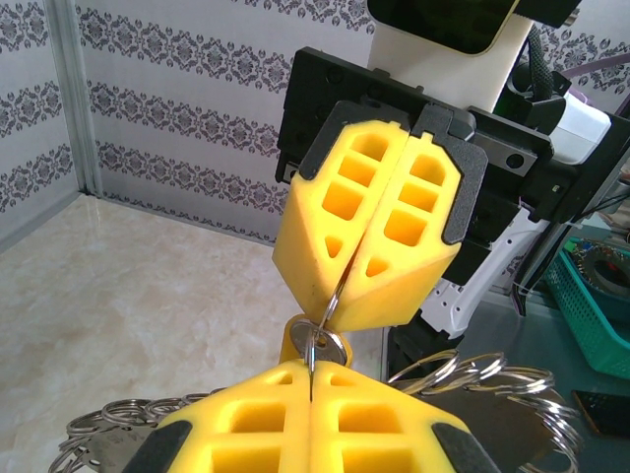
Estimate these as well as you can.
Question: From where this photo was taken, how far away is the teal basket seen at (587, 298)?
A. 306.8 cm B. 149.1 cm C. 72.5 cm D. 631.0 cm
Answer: C.

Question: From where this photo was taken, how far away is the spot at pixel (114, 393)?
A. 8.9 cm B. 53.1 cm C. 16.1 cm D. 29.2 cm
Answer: B.

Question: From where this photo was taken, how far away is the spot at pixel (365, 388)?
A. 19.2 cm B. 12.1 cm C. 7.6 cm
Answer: C.

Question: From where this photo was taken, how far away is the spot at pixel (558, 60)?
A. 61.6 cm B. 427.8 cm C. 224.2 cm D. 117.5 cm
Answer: A.

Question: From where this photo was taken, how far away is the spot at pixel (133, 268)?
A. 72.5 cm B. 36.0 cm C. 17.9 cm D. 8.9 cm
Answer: A.

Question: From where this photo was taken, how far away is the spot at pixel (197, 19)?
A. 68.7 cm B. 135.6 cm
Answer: A.

